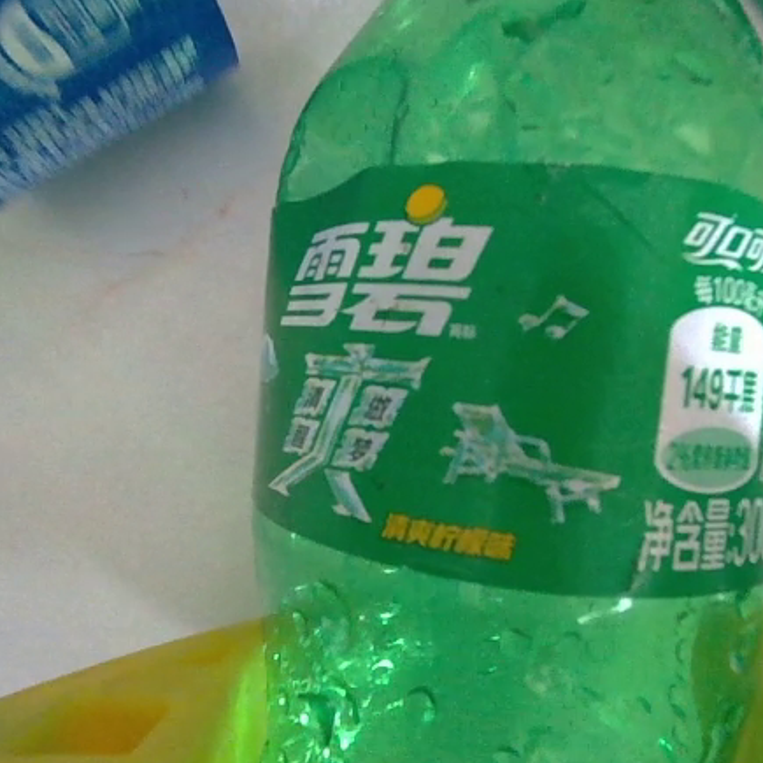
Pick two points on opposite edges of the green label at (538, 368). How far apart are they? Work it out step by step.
Actual size ≈ 3.5 cm
Opposite edges: (518, 588), (558, 167)
Apparent size = sqrt((558 - 518)^2 + (588 - 167)^2) = 423 px
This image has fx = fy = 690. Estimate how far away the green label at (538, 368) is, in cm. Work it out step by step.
Depth = focal length * actual size / apparent size = 690 * 3.5 / 423 = 5.7 cm
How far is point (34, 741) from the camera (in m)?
0.062
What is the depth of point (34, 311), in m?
0.114
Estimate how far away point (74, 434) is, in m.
0.115
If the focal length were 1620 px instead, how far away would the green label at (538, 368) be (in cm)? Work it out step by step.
Depth = focal length * actual size / apparent size = 1620 * 3.5 / 423 = 13.4 cm
